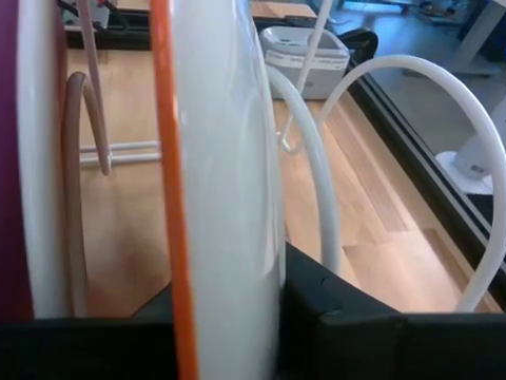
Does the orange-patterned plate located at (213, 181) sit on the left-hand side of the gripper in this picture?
Yes
